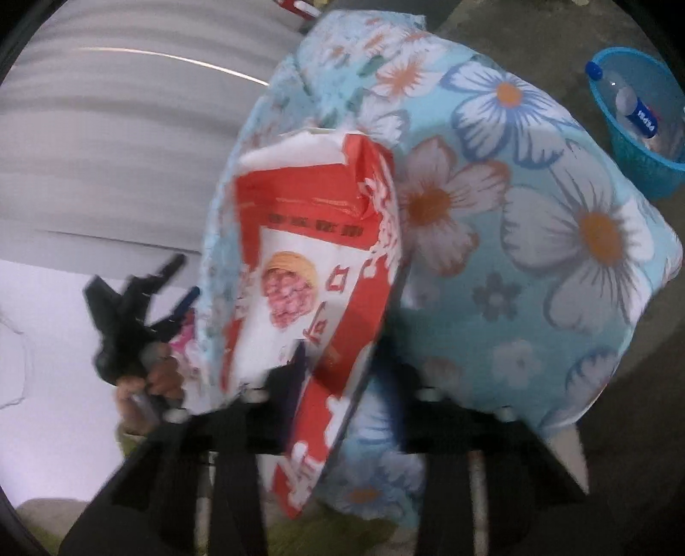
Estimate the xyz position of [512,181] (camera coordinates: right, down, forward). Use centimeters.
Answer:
(6.2, -3.7, 7.6)

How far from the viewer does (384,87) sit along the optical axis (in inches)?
5.37

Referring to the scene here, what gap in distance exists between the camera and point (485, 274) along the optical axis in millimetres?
83

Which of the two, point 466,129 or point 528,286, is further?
point 466,129

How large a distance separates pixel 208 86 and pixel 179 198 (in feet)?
1.914

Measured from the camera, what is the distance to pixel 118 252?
1072 millimetres

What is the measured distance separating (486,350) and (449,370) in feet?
0.053

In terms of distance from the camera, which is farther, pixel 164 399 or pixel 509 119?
pixel 164 399

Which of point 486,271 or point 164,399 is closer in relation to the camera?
point 486,271

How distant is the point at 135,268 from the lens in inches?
44.27

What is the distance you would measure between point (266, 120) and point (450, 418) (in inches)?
14.80

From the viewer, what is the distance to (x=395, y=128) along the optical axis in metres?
0.125

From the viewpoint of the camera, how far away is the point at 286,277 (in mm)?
169

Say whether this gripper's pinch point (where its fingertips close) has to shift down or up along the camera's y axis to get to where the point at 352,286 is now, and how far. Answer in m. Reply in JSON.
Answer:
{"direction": "up", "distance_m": 0.035}

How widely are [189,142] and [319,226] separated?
3.897ft

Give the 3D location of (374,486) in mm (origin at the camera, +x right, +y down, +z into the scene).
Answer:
(16, 96, 96)

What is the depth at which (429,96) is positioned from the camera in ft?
0.355

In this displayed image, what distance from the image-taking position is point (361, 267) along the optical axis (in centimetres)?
12.3

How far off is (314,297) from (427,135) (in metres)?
0.104

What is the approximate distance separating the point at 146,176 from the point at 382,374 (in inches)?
53.96

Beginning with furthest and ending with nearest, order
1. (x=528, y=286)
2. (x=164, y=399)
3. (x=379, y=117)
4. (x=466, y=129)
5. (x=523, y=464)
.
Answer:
(x=164, y=399) → (x=379, y=117) → (x=466, y=129) → (x=528, y=286) → (x=523, y=464)

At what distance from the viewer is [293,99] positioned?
245 millimetres

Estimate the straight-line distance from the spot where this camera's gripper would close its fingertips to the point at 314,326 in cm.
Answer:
2.2

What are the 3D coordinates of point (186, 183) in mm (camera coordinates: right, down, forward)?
(-762, -489, 1067)

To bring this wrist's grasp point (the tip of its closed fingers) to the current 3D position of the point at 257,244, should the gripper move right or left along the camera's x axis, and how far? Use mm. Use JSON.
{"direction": "left", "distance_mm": 67}

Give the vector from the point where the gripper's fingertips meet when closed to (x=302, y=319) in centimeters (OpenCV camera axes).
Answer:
(-2.4, -1.6, 2.1)

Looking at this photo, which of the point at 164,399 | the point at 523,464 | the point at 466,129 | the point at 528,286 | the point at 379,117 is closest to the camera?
the point at 523,464
